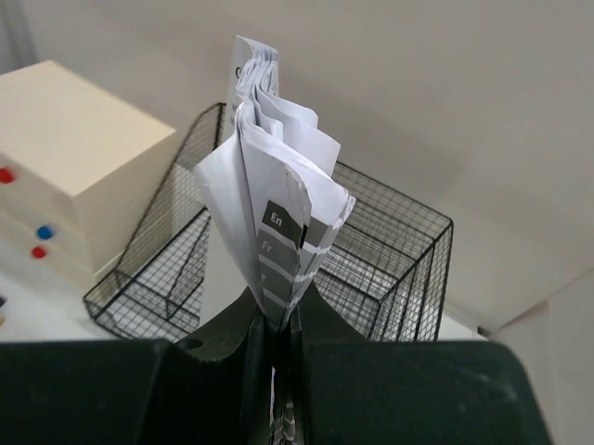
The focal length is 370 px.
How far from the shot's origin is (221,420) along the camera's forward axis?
2.03 inches

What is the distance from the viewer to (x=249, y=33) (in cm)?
57.4

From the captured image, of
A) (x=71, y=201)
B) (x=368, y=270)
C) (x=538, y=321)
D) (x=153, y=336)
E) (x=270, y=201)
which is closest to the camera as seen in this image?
(x=270, y=201)

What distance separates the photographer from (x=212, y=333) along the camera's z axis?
8.0cm

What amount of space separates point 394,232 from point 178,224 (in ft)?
1.308

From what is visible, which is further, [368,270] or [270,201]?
[368,270]

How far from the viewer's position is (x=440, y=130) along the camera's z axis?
0.537 meters

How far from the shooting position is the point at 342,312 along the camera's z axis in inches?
26.37

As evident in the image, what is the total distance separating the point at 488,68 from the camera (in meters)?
0.463

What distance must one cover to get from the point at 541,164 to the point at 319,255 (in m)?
0.534

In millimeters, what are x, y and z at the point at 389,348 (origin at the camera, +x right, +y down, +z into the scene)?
(8, 11, 33)

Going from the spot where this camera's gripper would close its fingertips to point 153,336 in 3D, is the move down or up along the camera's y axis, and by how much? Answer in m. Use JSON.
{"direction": "down", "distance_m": 0.149}

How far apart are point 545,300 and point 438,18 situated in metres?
0.497

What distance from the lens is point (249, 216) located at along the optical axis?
9.6cm

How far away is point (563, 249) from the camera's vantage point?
1.848 ft

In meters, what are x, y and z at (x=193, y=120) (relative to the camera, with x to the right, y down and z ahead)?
(-0.213, -0.213, 0.739)

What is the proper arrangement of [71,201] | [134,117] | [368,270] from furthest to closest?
[368,270]
[134,117]
[71,201]

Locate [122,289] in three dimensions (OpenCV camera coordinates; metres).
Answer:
(-0.282, 0.103, 0.581)

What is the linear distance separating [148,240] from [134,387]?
605mm

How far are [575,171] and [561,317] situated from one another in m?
0.234

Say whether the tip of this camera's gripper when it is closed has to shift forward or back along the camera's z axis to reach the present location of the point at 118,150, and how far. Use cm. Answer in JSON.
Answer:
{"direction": "forward", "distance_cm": 30.1}

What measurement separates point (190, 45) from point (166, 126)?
0.223 metres

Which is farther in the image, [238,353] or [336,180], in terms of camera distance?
[336,180]

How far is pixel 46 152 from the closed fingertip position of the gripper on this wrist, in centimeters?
40.7

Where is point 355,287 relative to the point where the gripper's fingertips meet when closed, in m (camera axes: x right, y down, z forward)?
(0.115, 0.102, 0.560)

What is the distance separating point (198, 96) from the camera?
69.6 cm

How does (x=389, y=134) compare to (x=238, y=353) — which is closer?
(x=238, y=353)
